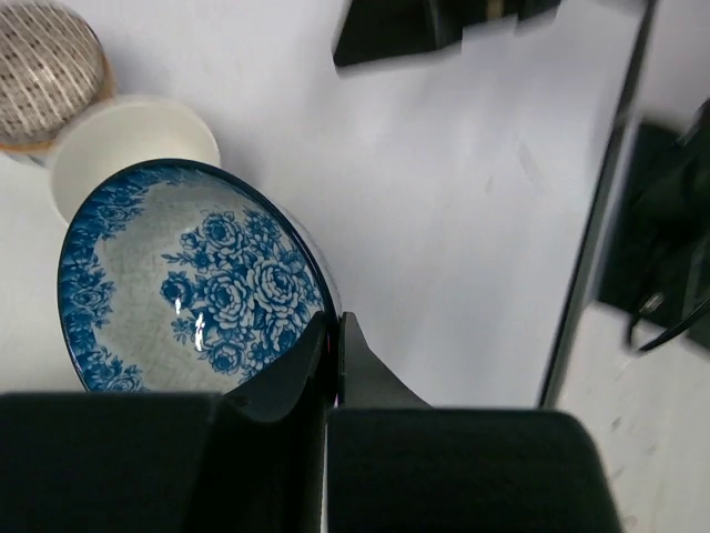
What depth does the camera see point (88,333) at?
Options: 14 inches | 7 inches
7 inches
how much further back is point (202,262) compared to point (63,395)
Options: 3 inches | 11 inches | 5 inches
5 inches
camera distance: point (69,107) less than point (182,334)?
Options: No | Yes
No
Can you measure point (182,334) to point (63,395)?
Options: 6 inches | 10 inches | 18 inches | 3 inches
6 inches
